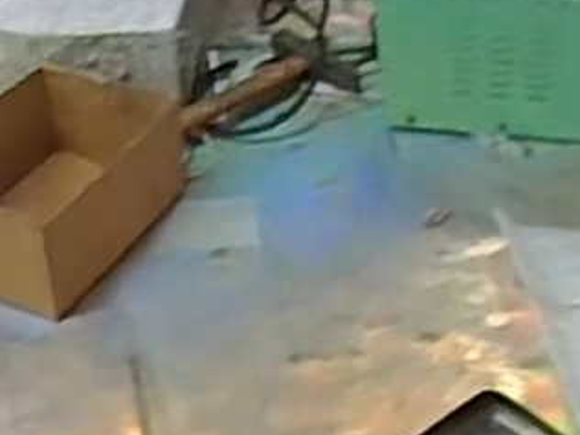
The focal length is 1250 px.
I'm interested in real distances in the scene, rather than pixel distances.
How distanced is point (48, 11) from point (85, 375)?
0.328m

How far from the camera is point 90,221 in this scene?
29.01 inches

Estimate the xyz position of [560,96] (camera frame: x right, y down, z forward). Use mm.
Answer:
(178, -81, 867)

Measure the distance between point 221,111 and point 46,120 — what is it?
130 millimetres

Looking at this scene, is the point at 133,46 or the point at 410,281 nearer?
the point at 410,281

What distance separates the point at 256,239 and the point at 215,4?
1.006 ft

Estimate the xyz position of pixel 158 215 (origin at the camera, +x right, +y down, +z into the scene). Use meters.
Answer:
(-0.085, -0.001, 0.808)

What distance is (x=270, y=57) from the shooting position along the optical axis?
979mm

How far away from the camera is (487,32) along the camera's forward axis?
32.96 inches

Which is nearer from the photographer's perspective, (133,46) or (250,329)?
(250,329)

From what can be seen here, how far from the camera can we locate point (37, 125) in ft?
2.814

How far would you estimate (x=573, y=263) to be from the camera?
74.9 centimetres

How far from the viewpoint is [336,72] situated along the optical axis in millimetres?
945

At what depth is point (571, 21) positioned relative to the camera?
83.1 centimetres

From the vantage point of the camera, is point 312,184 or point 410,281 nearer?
point 410,281

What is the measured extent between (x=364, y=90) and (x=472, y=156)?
0.112 m

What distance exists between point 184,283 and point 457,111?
0.241 metres

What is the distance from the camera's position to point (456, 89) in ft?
2.843

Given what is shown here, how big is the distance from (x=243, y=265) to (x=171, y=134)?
0.102 meters

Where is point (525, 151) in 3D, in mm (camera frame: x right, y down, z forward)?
(156, -44, 871)

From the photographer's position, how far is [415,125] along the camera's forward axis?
0.888 metres
